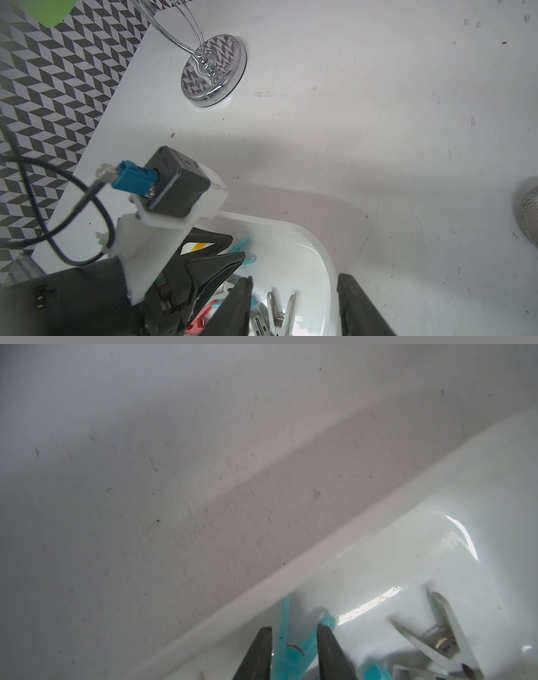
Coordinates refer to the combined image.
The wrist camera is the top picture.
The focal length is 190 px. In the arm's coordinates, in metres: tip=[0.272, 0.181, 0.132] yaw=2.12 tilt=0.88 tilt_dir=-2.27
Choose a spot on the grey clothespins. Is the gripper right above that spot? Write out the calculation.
Grey clothespins: pixel (271, 309)
Going straight down, the gripper lands at: (323, 265)
Error right in the picture ≈ -0.059 m
Error up in the picture ≈ -0.044 m
Picture right, in the arm's axes = (cos(yaw), sin(yaw)) = (cos(2.12), sin(2.12)) = (-0.522, 0.853)
Picture up, in the arm's axes = (-sin(yaw), cos(yaw)) = (-0.853, -0.522)
Move = error right × picture right + error up × picture up = -0.059 × (-0.522, 0.853) + (-0.044) × (-0.853, -0.522) = (0.068, -0.027) m
New position = tip + move = (0.272, 0.181) + (0.068, -0.027) = (0.340, 0.154) m
Distance to move = √(0.068² + (-0.027)²) = 0.073 m
Lined up (within 0.02 m)? 0.073 ≥ 0.02, so no
